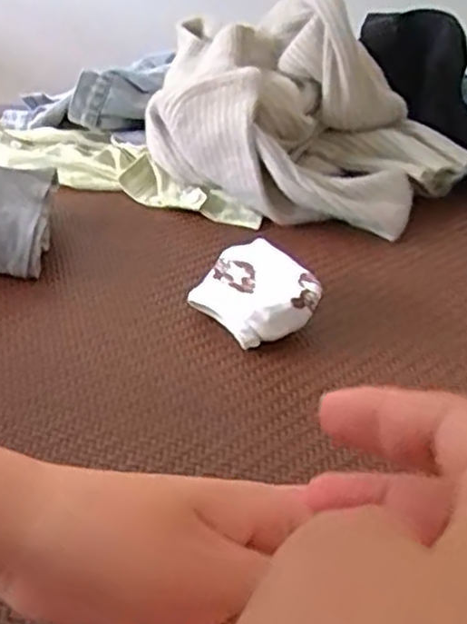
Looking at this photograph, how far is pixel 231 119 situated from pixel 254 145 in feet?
0.119

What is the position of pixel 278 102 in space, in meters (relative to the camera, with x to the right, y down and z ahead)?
(0.047, -0.217, 0.719)

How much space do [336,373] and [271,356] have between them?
48 millimetres

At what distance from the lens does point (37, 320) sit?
55.2cm

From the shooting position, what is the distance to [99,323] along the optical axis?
1.800ft

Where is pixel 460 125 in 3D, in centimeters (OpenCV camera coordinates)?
(26.9, -22.2, 83.5)

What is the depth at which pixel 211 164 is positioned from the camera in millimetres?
688

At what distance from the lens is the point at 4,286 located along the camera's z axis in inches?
23.30

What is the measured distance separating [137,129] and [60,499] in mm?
634

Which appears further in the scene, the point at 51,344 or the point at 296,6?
the point at 296,6

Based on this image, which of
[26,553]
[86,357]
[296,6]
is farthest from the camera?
[296,6]

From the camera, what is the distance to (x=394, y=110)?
2.448ft

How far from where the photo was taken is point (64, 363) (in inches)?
19.91

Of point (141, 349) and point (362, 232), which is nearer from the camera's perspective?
point (141, 349)

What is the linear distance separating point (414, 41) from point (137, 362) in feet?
1.858

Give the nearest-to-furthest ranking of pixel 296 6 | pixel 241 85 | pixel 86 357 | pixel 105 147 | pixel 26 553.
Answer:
pixel 26 553 → pixel 86 357 → pixel 241 85 → pixel 296 6 → pixel 105 147

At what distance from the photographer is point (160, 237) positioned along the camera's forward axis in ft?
2.244

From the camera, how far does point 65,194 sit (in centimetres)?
75.3

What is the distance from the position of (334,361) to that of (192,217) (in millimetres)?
261

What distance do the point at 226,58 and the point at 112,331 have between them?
1.191 ft

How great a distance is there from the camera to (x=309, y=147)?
29.79 inches

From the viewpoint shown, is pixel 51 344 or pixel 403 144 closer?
pixel 51 344

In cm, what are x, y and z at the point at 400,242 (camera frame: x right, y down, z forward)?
(15.9, -6.7, 67.4)
